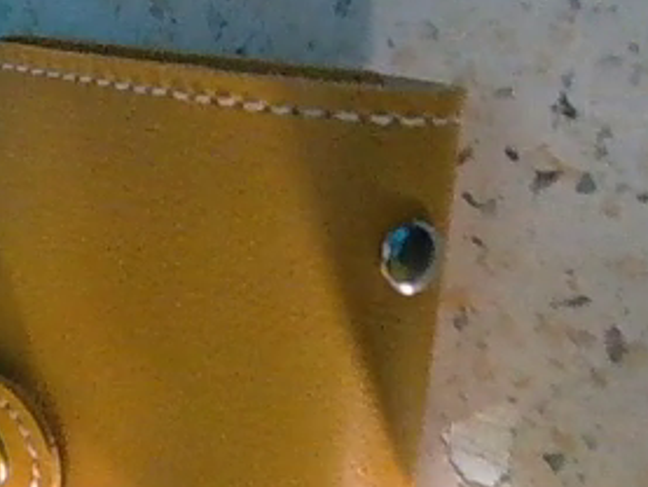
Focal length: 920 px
> How far into the scene is the spot at pixel column 267, row 244, counting from the camera?
A: 3.6 in B: 7.7 in
A
> Check whether the distance from the camera to the spot at pixel column 33, row 197 exceeds 9 in.
A: No B: Yes
A
> How much distance separates the camera from the spot at pixel column 12, row 50?
A: 1.9 in B: 4.2 in
B
> How far is the spot at pixel column 92, row 62 from me, looking through this camera?
A: 2.4 in B: 3.9 in C: 1.4 in D: 0.9 in
B
> Please give distance of the spot at pixel column 567, row 43 from the spot at pixel column 92, row 62.
A: 1.1 in B: 3.4 in C: 2.0 in D: 0.7 in
C
> depth of the spot at pixel column 567, row 43
A: 5.6 in B: 3.7 in
B
> Find the distance between the spot at pixel column 29, row 151 and the camera.
A: 2.5 in B: 4.2 in
B
> How far away from the viewer does the spot at pixel column 380, row 434 sit?
A: 2.2 in B: 3.7 in
B
